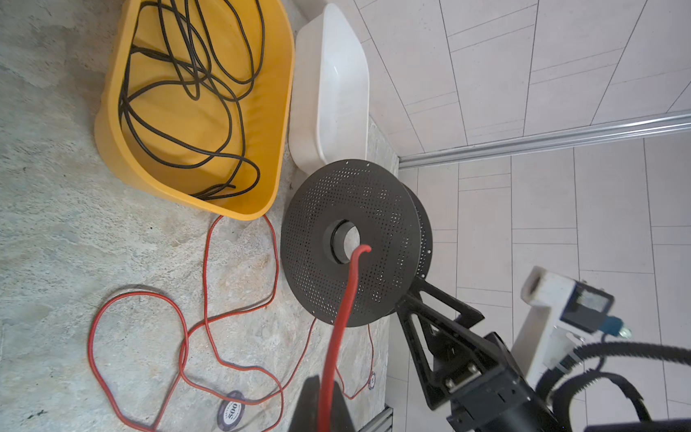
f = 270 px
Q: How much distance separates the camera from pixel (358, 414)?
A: 0.606 meters from the camera.
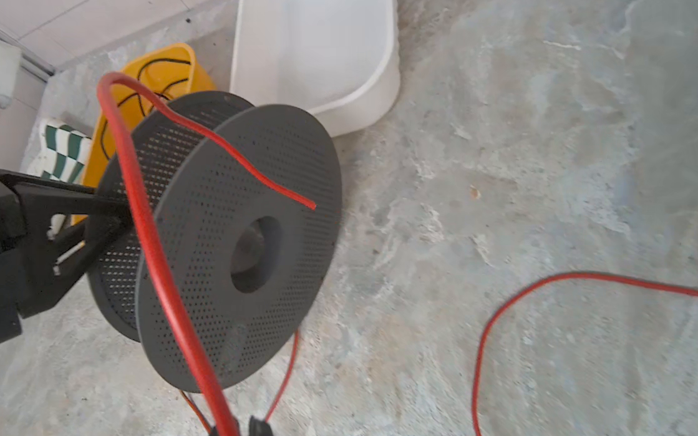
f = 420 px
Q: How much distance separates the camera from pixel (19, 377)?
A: 0.494 meters from the camera.
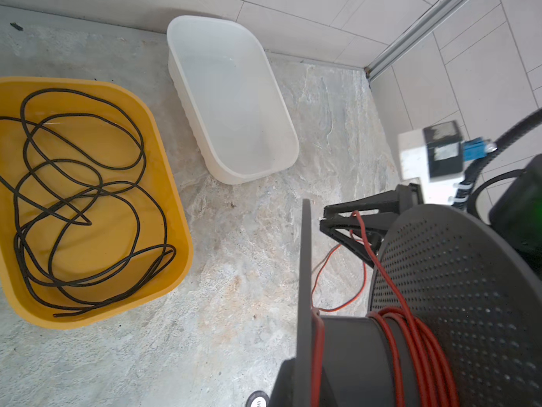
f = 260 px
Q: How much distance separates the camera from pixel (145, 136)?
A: 0.380 meters from the camera.
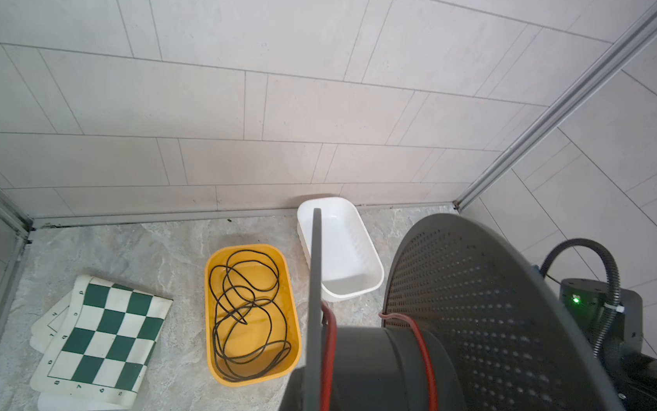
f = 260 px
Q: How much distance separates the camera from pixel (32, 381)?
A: 0.353 meters from the camera.
